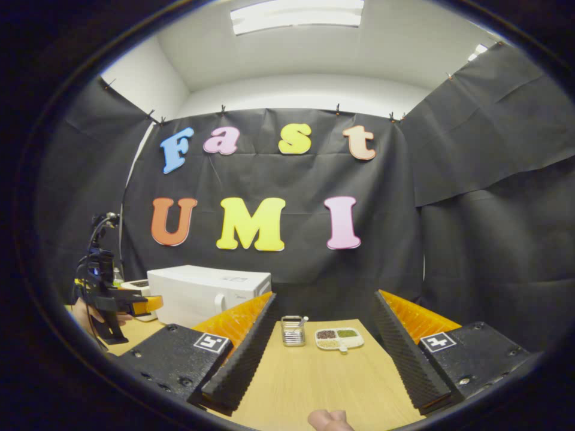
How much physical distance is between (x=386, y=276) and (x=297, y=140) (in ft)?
3.391

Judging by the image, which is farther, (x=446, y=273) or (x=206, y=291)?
(x=446, y=273)

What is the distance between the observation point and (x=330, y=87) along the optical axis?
1.356 m

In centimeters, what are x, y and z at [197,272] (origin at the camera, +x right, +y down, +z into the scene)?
(-36.0, 24.4, 67.8)

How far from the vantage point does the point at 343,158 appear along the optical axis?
41.53 inches

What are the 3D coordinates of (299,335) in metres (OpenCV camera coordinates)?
(0.022, 0.457, 0.538)

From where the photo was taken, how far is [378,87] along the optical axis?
4.272ft

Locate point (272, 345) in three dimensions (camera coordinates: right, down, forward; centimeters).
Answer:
(-7.1, 49.1, 51.5)

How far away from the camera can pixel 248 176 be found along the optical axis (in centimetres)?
108.0

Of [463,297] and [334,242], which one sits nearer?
[463,297]

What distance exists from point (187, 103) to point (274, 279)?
2427 mm

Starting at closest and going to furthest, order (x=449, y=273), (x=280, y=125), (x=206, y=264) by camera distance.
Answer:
1. (x=449, y=273)
2. (x=206, y=264)
3. (x=280, y=125)

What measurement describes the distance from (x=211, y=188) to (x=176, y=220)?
0.294 m

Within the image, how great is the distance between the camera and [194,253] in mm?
974

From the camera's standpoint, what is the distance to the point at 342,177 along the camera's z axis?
105.2cm

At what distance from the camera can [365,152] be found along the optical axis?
106.7 cm

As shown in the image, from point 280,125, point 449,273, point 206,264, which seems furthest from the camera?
point 280,125

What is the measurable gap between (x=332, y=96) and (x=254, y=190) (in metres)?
1.129

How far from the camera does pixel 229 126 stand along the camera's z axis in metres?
1.148

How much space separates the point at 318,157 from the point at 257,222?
55.8cm

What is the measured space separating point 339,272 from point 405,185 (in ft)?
2.261

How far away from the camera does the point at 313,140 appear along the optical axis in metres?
1.109

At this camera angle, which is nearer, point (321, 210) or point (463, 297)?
point (463, 297)
